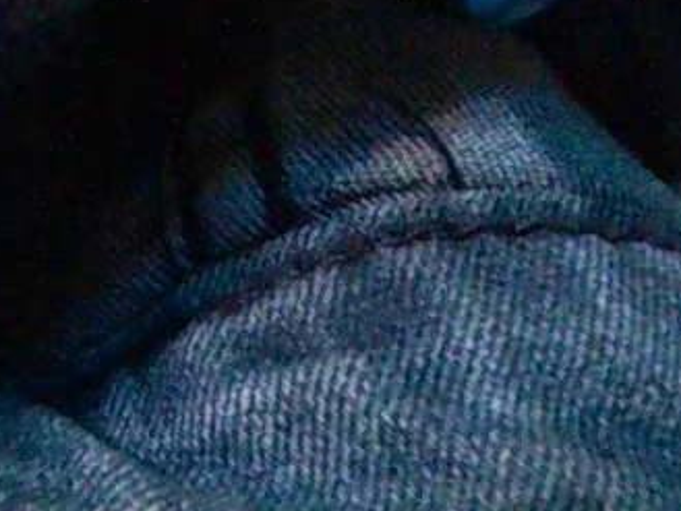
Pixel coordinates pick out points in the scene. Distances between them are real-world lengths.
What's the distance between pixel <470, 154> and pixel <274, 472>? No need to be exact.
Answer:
roughly 1 inch
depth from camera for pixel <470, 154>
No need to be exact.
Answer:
roughly 3 inches
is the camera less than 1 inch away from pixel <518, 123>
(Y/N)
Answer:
N
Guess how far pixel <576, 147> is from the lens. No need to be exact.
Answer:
roughly 3 inches
